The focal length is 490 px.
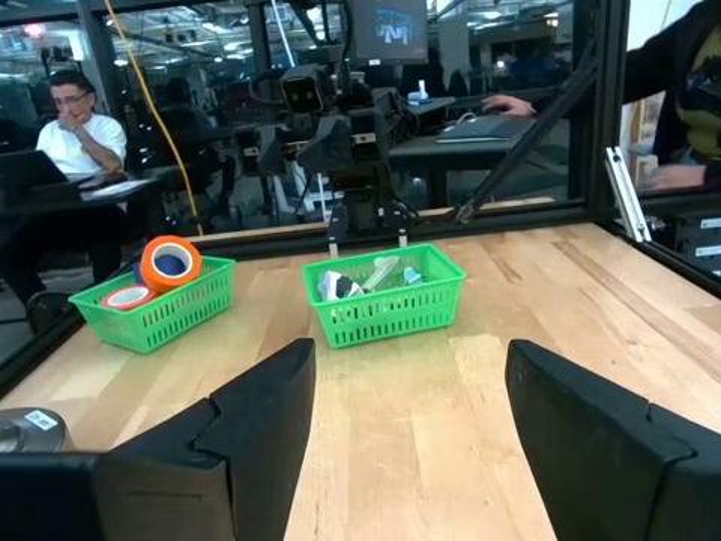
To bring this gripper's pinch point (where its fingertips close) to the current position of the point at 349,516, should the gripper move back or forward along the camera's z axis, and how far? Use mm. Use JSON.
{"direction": "forward", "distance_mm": 186}

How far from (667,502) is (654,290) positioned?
1.810 ft

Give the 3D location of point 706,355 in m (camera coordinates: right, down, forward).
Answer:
(0.293, 0.072, 0.404)

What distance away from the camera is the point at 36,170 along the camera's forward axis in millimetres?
2269

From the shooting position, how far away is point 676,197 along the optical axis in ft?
2.428

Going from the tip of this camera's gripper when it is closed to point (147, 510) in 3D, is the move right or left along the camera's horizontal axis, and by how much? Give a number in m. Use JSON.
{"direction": "left", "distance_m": 0.029}

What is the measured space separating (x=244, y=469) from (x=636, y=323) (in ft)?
1.618

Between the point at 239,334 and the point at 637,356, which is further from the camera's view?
the point at 239,334

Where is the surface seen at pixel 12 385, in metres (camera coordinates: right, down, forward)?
(-0.350, 0.116, 0.486)

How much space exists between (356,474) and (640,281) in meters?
0.414

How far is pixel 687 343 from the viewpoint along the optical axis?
0.424 m

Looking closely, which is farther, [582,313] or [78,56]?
[78,56]

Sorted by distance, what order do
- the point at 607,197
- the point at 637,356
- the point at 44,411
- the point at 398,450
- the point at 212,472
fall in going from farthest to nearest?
the point at 607,197
the point at 637,356
the point at 44,411
the point at 398,450
the point at 212,472

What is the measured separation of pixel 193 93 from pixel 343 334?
295.1 cm

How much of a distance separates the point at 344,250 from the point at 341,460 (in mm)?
461

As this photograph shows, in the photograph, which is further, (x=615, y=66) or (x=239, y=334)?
(x=615, y=66)

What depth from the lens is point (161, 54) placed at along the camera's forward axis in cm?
293.7

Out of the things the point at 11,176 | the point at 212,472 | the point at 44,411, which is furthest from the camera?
the point at 11,176

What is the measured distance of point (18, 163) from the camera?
7.285 feet

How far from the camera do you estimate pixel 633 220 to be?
66.5cm

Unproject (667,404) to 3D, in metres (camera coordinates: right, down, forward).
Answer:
(0.228, 0.100, 0.354)

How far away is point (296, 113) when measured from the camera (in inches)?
22.89

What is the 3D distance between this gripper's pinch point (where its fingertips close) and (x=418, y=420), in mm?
282

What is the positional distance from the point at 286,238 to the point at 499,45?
2.301 metres

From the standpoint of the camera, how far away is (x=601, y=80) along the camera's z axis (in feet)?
2.244

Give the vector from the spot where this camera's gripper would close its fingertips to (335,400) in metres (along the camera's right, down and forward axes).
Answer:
(-0.032, 0.089, 0.299)

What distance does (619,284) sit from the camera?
0.550 meters
